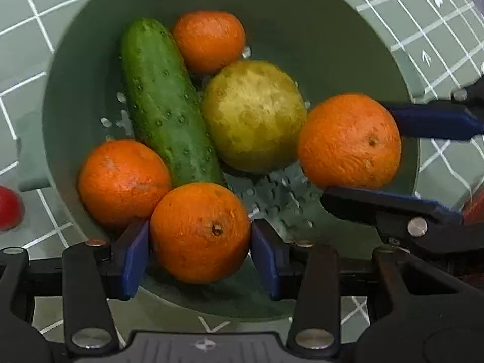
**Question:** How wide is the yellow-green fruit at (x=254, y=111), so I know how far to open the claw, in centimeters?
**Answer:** roughly 5.6 centimeters

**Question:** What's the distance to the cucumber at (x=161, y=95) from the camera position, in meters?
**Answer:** 0.195 meters or so.

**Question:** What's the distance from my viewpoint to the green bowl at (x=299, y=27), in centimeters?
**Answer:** Roughly 23.9 centimeters.

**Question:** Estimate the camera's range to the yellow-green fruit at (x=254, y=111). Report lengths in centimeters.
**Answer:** About 19.7 centimeters from the camera.

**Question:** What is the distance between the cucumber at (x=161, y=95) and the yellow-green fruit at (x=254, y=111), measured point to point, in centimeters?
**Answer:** About 4.9 centimeters apart.

